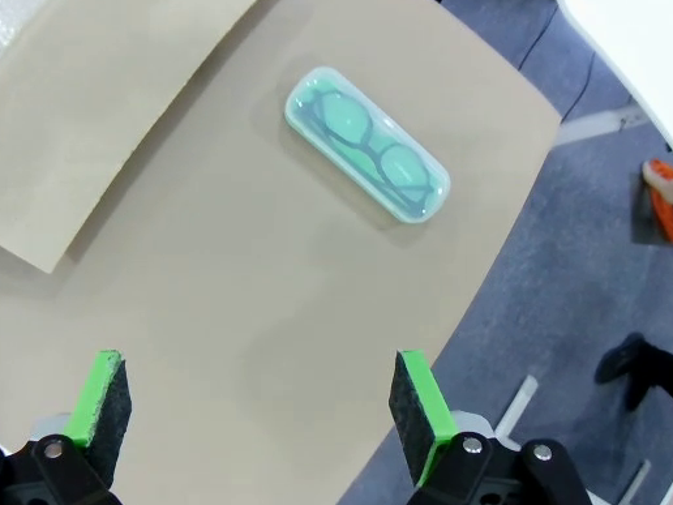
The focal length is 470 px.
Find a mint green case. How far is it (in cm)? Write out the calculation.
Pixel: (333, 115)
Endpoints: (297, 84), (438, 206)
Apparent size = √((438 − 297)² + (206 − 84)²) = 186 px
True size ≈ 15.9 cm
Depth = focal length × true size ÷ apparent size = 470 × 15.9 ÷ 186 = 40.2 cm
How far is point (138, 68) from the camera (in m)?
0.328
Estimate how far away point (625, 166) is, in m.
1.545
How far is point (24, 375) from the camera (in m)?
0.361
